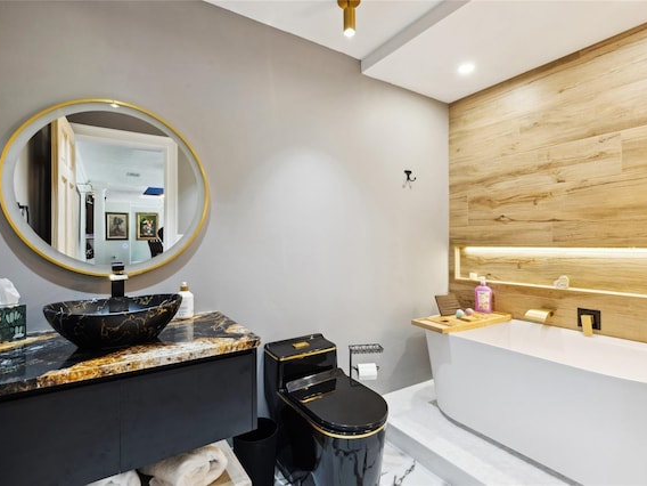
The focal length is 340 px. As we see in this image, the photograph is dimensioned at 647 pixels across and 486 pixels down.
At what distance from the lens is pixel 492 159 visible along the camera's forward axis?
2858 mm

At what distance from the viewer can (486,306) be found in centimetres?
279

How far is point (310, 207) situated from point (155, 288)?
1065mm

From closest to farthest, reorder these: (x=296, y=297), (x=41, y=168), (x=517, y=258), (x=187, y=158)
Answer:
(x=41, y=168) < (x=187, y=158) < (x=296, y=297) < (x=517, y=258)

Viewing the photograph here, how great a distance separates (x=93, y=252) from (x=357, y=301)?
167 centimetres

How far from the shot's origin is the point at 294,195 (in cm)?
226

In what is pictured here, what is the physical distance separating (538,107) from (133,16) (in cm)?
272

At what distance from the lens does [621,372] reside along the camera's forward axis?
6.60ft

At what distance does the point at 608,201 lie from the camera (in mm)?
2206

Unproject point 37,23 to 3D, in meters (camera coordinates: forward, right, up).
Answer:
(1.57, -1.29, 0.99)

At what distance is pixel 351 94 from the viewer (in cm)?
253

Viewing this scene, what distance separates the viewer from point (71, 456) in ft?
3.57

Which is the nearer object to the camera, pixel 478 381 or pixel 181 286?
pixel 181 286

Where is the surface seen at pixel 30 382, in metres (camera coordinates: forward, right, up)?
(1.01, -0.86, -0.41)

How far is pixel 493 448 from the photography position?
2.06 meters

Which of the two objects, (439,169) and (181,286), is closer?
(181,286)

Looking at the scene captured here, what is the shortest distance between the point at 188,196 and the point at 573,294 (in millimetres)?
2605

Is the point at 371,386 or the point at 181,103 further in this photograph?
the point at 371,386

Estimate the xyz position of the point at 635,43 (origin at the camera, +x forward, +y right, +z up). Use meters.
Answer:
(2.08, 1.93, 1.23)

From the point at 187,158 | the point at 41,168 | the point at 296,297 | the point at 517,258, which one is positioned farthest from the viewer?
the point at 517,258

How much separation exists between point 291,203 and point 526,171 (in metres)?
1.87

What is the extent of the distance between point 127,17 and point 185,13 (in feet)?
0.99

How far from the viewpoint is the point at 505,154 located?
9.12 feet
